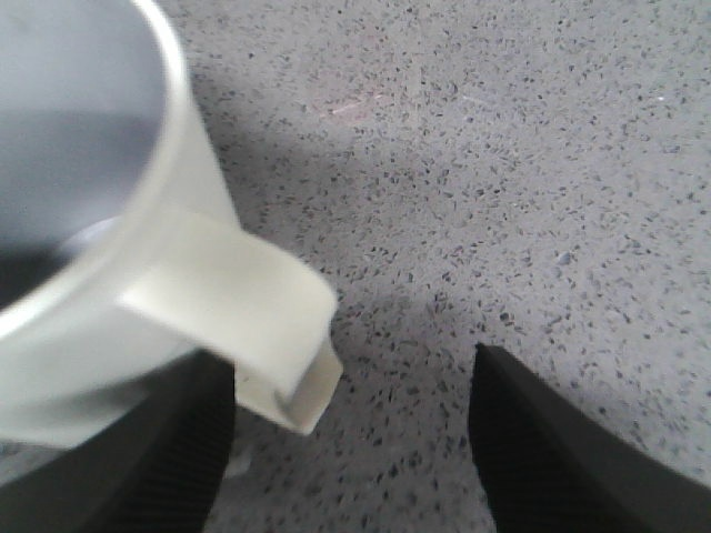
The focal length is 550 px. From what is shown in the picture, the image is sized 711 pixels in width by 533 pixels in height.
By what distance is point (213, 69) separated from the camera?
21.7cm

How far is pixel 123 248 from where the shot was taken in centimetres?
7.5

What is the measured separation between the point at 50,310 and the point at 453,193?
0.145m

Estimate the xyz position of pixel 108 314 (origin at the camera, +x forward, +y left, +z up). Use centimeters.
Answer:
(7.8, 3.5, -0.9)

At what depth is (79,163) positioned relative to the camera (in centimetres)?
14.7

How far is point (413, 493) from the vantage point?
15.0cm

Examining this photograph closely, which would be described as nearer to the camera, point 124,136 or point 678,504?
point 678,504

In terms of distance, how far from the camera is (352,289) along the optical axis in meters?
0.176

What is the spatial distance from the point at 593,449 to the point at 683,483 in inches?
0.44

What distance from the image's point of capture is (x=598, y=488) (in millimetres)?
66

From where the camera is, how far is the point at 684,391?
0.163 m

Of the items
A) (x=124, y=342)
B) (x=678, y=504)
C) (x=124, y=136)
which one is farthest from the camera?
(x=124, y=136)

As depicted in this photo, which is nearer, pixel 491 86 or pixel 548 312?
pixel 548 312

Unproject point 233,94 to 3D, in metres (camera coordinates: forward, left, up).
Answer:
(0.211, 0.045, 0.061)

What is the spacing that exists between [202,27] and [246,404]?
0.531 feet

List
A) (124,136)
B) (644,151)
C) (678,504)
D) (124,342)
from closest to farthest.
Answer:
(678,504) < (124,342) < (124,136) < (644,151)

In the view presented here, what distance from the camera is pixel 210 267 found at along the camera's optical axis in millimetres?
84

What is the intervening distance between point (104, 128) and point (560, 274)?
0.461 ft

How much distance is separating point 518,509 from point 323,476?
7.6 centimetres

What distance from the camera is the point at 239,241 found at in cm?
8.7

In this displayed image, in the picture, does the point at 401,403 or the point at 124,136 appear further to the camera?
the point at 401,403

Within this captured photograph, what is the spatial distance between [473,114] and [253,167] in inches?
3.33

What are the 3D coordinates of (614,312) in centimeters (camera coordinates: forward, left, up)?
(17.4, -8.3, -1.9)
